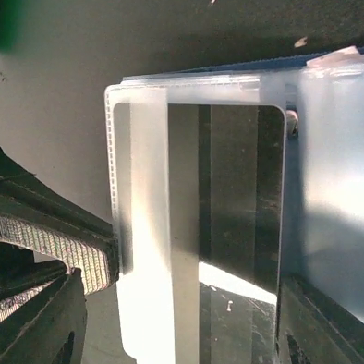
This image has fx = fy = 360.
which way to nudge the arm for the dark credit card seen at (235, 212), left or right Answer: My answer: right.
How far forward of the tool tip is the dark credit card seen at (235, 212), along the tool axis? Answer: Still 8 millimeters.
